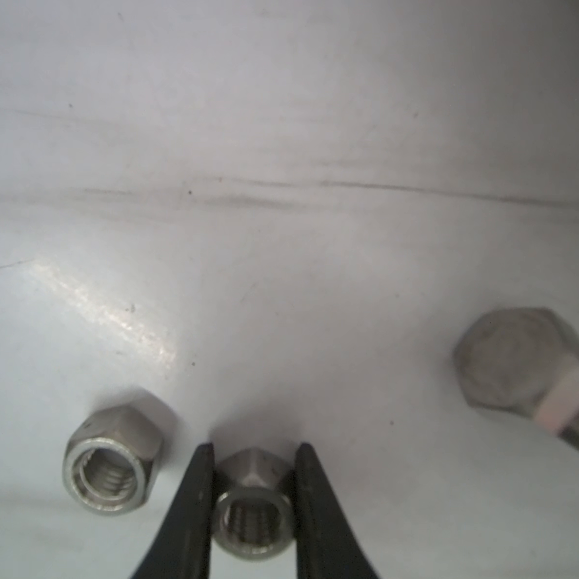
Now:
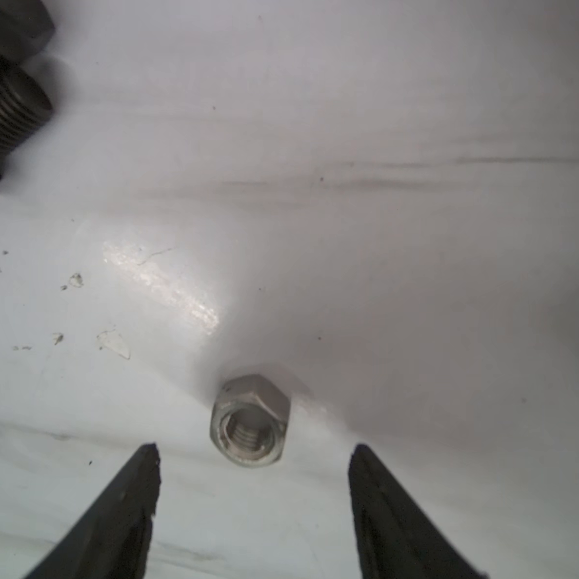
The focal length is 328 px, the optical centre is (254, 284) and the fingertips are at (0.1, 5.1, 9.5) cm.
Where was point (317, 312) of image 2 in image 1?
[191, 335]
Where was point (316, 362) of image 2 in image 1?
[191, 390]
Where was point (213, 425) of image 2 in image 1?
[66, 468]
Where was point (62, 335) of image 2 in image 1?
out of view
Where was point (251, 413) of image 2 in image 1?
[111, 452]
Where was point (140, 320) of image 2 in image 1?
out of view
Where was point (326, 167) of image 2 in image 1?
[194, 180]
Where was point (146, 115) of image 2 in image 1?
out of view
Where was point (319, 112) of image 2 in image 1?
[184, 120]
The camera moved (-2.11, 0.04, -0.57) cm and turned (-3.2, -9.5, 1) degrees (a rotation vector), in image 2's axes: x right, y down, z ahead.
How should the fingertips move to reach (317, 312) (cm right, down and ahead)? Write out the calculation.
Same point in image 1: (191, 335)
Lens distortion: small
Without the rotation = (191, 335) rotated by (3.2, 9.5, -1) degrees = (247, 316)
Shift in x = 247 − 317 = -70 px
Pixels from centre = 247 − 254 = -7 px
Depth = (focal length × move right − pixels from centre × move ahead) ÷ shift = (328 × (-2.11) − (-7) × (-0.57)) ÷ (-70) = (-692.08 − 3.99) ÷ (-70) = -696.07 ÷ (-70) = 9.9 cm
Right of the camera = (x − centre x) × depth ÷ focal length = (317 − 254) × 9.9 ÷ 328 = 1.9 cm
Down from the camera = (y − centre y) × depth ÷ focal length = (312 − 284) × 9.9 ÷ 328 = 0.8 cm
Offset = (right, down, depth) − fingertips = (1.9, 0.8, 9.9) − (0.1, 5.1, 9.5) = (1.8, -4.3, 0.4) cm
Would the fingertips close on that exact spot? no
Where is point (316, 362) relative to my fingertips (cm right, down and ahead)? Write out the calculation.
Same point in image 1: (191, 390)
Lens distortion: small
Without the rotation = (191, 390) rotated by (3.2, 9.5, -1) degrees = (248, 369)
Shift in x = 248 − 316 = -68 px
Pixels from centre = 248 − 254 = -6 px
Depth = (focal length × move right − pixels from centre × move ahead) ÷ shift = (328 × (-2.11) − (-6) × (-0.57)) ÷ (-68) = (-692.08 − 3.42) ÷ (-68) = -695.5 ÷ (-68) = 10.2 cm
Right of the camera = (x − centre x) × depth ÷ focal length = (316 − 254) × 10.2 ÷ 328 = 1.9 cm
Down from the camera = (y − centre y) × depth ÷ focal length = (362 − 284) × 10.2 ÷ 328 = 2.4 cm
Offset = (right, down, depth) − fingertips = (1.9, 2.4, 10.2) − (0.1, 5.1, 9.5) = (1.8, -2.7, 0.7) cm
Would the fingertips close on that exact spot? no
